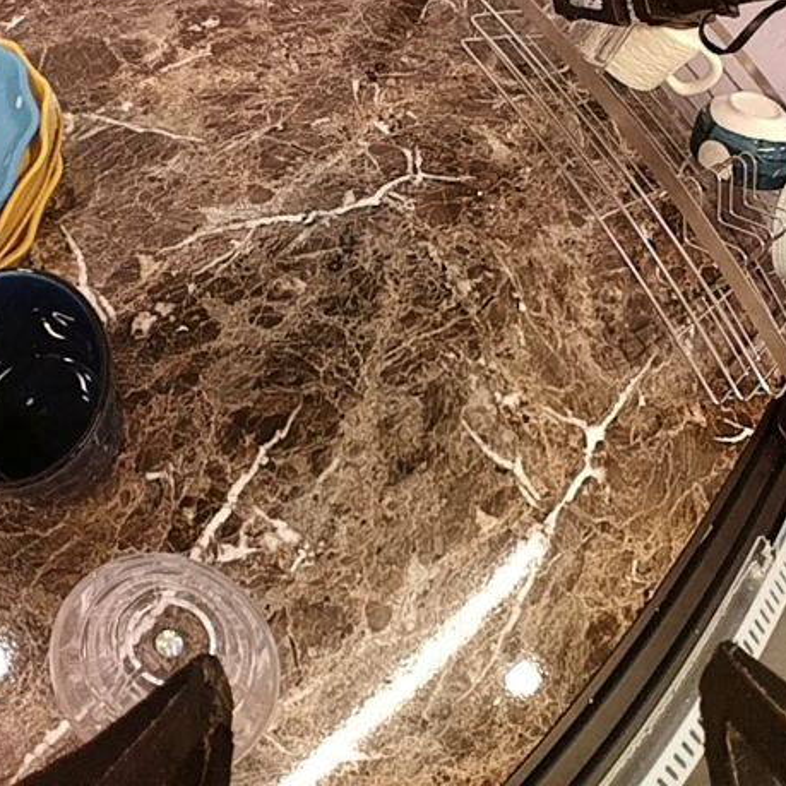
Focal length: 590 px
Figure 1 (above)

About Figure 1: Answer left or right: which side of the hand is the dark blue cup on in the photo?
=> left
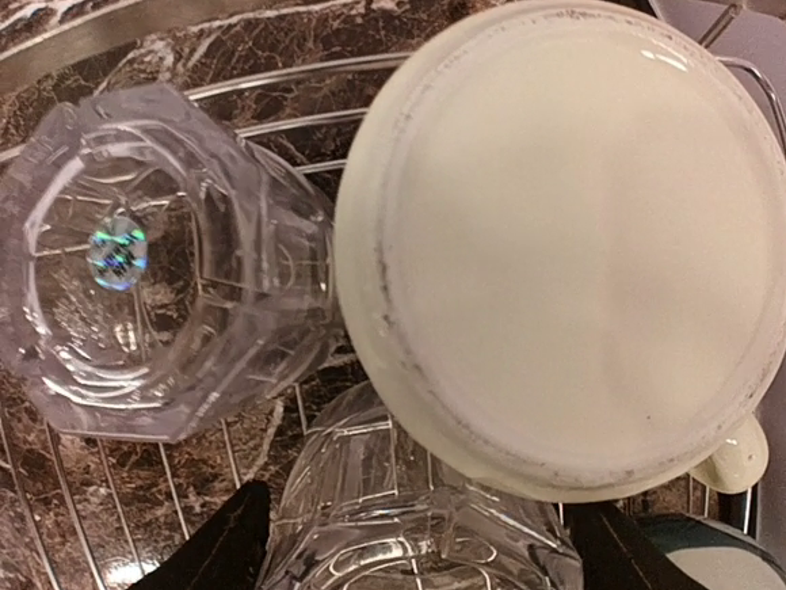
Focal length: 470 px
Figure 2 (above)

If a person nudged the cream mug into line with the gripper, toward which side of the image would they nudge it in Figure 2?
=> left
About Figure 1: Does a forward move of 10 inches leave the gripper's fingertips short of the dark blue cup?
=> no
